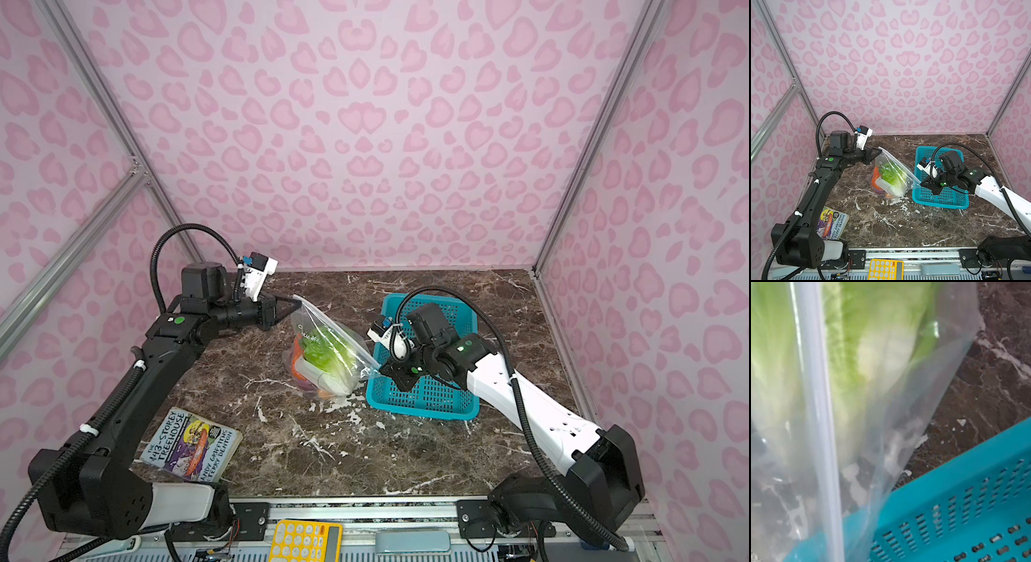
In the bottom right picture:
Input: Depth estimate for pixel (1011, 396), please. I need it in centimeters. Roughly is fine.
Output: 31 centimetres.
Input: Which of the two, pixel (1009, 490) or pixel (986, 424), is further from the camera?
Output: Pixel (986, 424).
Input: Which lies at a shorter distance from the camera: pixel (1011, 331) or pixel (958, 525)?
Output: Pixel (958, 525).
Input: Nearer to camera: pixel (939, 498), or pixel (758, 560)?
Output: Pixel (939, 498).
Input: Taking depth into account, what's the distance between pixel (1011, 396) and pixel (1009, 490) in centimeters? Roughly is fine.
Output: 9 centimetres.
